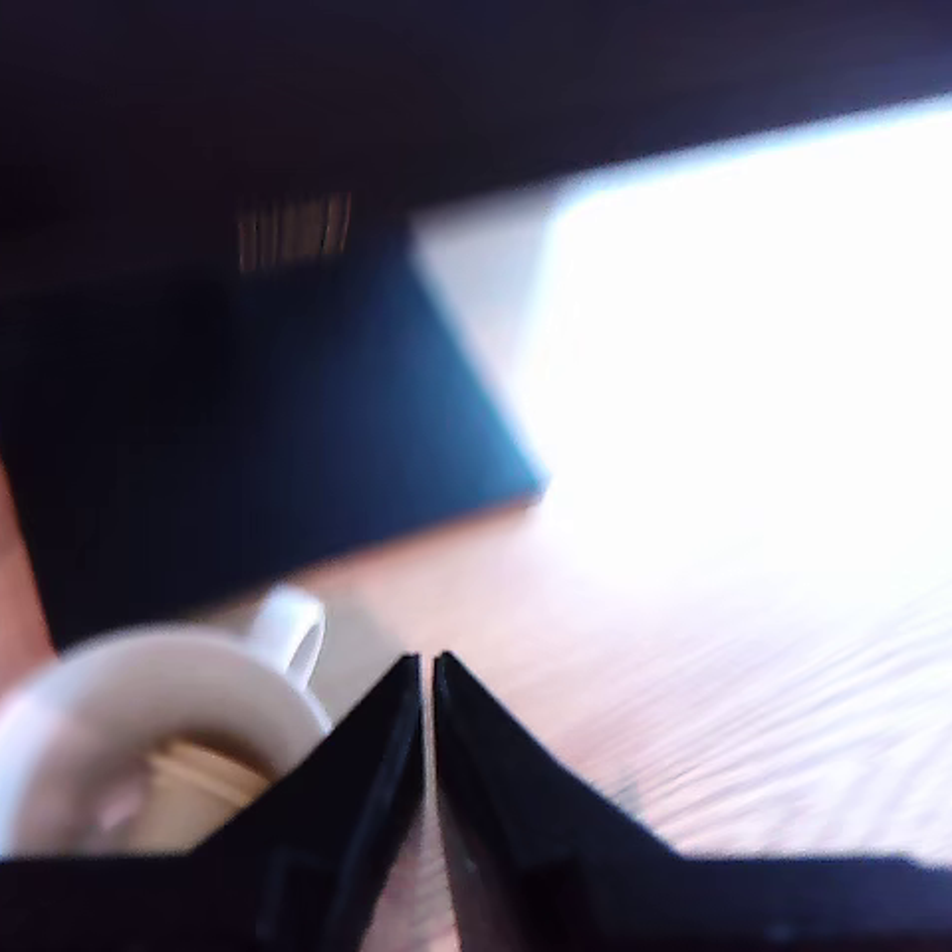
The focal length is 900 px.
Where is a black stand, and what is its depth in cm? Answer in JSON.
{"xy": [209, 435], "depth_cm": 34.5}
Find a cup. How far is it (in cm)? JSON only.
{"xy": [50, 778], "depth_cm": 22.5}
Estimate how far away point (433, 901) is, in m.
0.266
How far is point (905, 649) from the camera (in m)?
0.327
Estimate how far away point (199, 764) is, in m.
0.243
